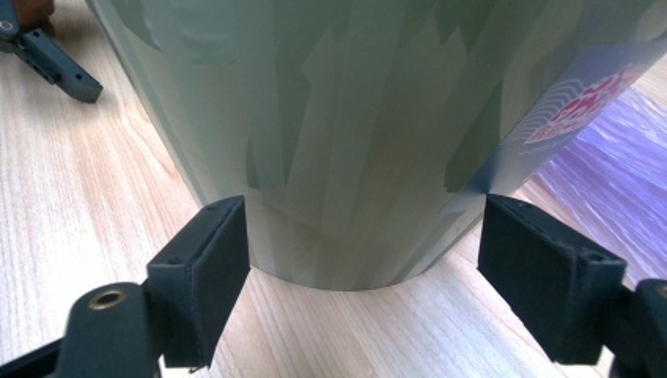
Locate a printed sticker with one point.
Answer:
[582,107]

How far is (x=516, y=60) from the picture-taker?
0.07 meters

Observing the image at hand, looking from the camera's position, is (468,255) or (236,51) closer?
(236,51)

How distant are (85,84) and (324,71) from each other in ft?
0.65

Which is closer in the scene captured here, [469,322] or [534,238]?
[534,238]

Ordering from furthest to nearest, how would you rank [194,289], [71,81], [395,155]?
[71,81]
[395,155]
[194,289]

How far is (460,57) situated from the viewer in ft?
0.21

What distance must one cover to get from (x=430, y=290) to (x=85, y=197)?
0.17 meters

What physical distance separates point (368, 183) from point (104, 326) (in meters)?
0.07

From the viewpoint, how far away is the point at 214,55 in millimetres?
72

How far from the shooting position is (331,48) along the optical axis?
6.5 centimetres

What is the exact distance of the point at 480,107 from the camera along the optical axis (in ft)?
0.25

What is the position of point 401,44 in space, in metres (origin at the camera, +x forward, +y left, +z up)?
(0.063, -0.013, 0.026)

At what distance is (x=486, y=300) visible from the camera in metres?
0.16

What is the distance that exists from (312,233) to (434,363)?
7.7 centimetres

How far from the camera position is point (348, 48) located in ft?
0.21

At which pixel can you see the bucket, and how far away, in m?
[331,118], 0.069 m

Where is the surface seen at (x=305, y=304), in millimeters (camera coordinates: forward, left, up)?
(149, 12, -50)

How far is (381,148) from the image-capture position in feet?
0.28
